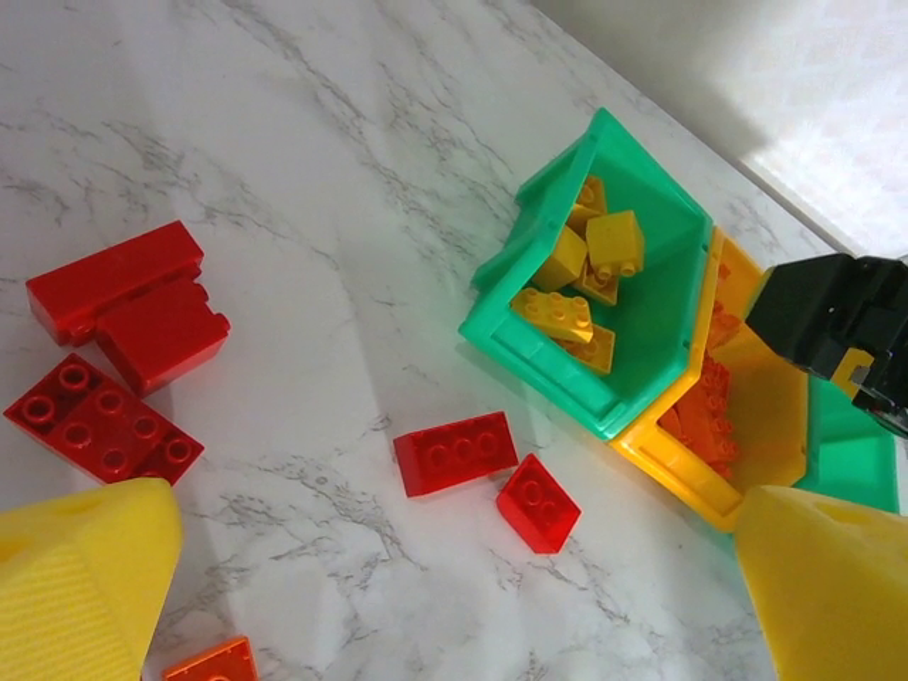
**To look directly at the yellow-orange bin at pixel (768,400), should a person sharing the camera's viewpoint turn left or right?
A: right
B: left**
A

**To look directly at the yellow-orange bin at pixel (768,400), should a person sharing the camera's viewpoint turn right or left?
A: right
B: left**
A

